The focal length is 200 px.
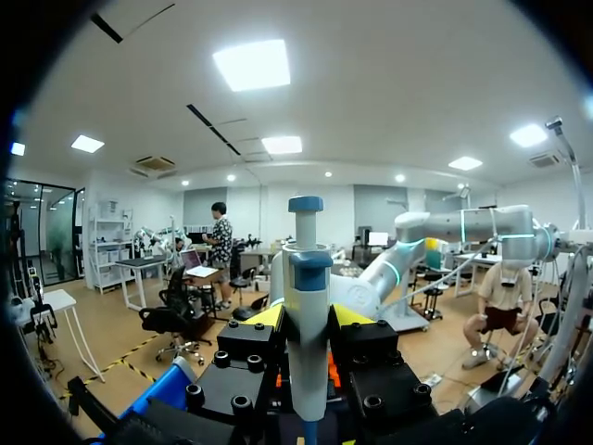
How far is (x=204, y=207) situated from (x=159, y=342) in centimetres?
437.5

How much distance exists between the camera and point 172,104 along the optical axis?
4.782 feet

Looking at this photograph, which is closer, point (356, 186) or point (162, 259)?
point (162, 259)

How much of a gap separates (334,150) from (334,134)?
0.629 m

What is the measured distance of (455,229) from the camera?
1.532 feet

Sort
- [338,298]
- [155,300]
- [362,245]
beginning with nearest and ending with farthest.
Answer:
[338,298] → [155,300] → [362,245]

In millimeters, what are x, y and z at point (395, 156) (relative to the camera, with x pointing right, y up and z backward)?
(1721, 1463, -3327)

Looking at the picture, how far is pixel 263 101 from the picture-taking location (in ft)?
5.919

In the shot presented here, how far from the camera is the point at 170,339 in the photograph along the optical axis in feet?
5.229

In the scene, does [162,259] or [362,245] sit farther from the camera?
[362,245]

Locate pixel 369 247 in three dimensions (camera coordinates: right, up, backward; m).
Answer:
(1.602, -0.408, -4.809)

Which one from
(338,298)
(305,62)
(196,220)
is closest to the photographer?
(338,298)

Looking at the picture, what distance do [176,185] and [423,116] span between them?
18.873 ft

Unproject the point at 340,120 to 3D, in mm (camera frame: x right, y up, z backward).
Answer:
(452, 1467, -2255)

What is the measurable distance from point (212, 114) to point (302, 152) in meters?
1.861

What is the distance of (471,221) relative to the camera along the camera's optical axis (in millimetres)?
430

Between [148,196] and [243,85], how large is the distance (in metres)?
4.455

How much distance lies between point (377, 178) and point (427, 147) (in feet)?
6.422

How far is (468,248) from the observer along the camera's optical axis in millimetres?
3773

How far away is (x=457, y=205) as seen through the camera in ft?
17.290

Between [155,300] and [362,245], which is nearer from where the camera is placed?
[155,300]

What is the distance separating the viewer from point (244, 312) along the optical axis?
1.836 m

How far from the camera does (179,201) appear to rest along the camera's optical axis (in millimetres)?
5092
